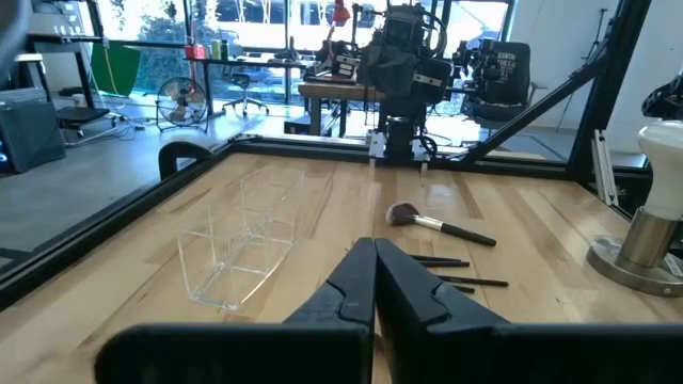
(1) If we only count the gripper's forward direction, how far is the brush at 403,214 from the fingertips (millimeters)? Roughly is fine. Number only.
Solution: 363
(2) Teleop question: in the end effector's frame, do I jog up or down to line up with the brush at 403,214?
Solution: down
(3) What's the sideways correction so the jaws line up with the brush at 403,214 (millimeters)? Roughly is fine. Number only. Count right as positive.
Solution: 75
